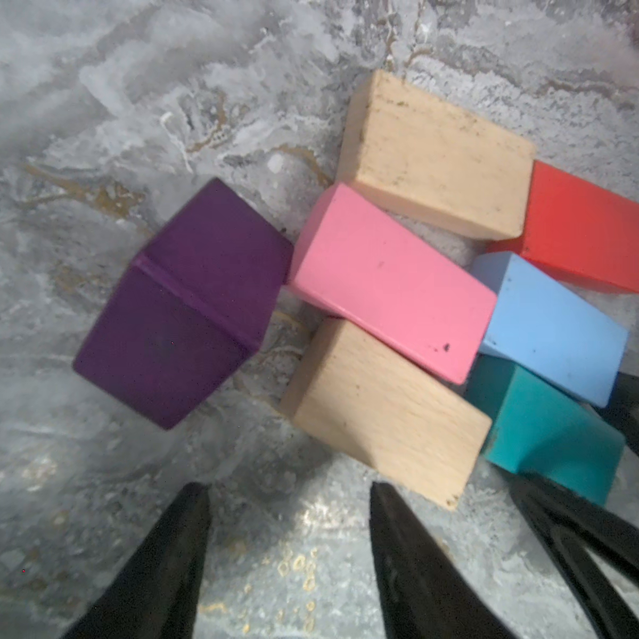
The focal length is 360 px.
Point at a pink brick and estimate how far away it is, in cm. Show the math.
Position in the image: (367, 269)
Edge pixels: (368, 331), (420, 239)
Span in pixels = √((420 - 368)² + (331 - 239)²) = 106 px
Physical span ≈ 2.8 cm
Depth = focal length · physical span / span in pixels = 360 · 2.8 / 106 = 9.5 cm
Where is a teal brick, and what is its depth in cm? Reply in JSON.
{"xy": [548, 437], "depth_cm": 11.6}
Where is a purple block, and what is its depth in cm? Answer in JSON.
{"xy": [178, 329], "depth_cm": 7.1}
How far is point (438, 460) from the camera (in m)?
0.103
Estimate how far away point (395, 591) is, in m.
0.081
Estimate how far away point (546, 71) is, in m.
0.131
